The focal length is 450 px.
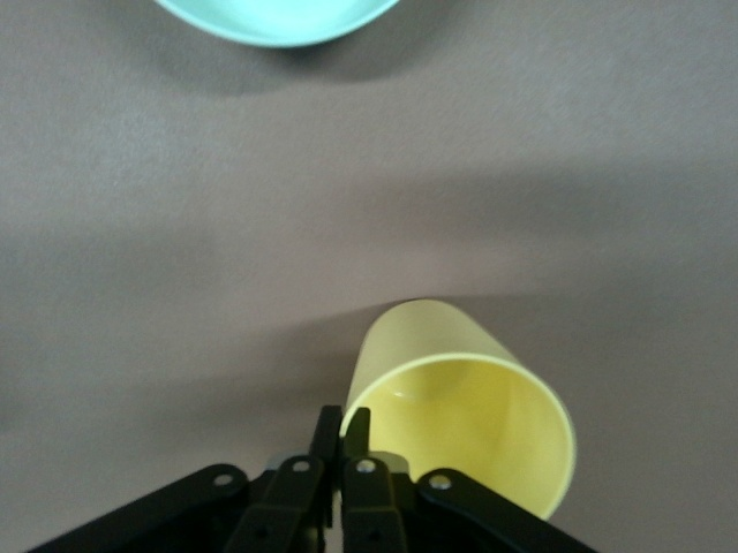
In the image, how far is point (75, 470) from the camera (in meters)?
0.22

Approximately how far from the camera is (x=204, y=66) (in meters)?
0.18

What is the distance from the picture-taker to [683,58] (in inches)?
7.38

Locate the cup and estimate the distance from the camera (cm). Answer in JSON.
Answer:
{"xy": [461, 403], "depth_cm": 20.6}

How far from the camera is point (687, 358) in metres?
0.22

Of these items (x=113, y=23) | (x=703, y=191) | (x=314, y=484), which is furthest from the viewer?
(x=703, y=191)

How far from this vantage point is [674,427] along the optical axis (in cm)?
23.1

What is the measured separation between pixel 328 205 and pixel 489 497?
13.2 centimetres

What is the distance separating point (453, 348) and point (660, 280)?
0.14 meters

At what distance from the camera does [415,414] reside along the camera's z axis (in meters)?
0.21

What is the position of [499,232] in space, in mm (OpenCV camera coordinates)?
(57, -22, 201)

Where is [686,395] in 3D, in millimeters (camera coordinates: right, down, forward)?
(161, 59, 227)

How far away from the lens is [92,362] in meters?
0.20

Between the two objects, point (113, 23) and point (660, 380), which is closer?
point (113, 23)

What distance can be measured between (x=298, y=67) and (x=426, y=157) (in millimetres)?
64

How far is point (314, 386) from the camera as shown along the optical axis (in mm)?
214

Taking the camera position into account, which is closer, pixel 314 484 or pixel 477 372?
pixel 314 484

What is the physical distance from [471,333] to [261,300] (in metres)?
0.10
